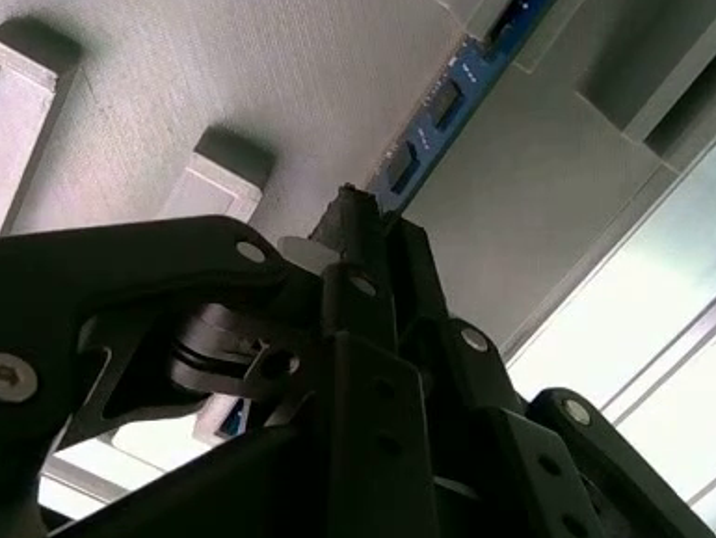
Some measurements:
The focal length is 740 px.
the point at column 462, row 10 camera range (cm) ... 13.5
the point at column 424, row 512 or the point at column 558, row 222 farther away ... point at column 558, row 222
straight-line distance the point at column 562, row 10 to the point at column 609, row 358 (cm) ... 10.2
